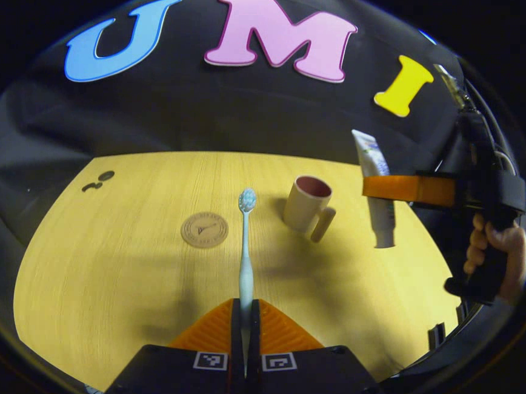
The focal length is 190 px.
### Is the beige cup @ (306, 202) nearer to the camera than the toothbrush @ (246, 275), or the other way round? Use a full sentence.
Of the toothbrush @ (246, 275) and the beige cup @ (306, 202), the camera is closer to the toothbrush.

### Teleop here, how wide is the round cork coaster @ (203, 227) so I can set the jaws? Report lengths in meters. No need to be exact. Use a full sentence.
The span of the round cork coaster @ (203, 227) from edge to edge is 0.09 meters.

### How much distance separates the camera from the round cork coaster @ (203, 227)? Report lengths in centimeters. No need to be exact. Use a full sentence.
The depth of the round cork coaster @ (203, 227) is 35 centimeters.

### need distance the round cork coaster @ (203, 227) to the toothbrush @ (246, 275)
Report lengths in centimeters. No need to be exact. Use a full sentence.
A string stretched from the round cork coaster @ (203, 227) to the toothbrush @ (246, 275) would measure 24 centimeters.

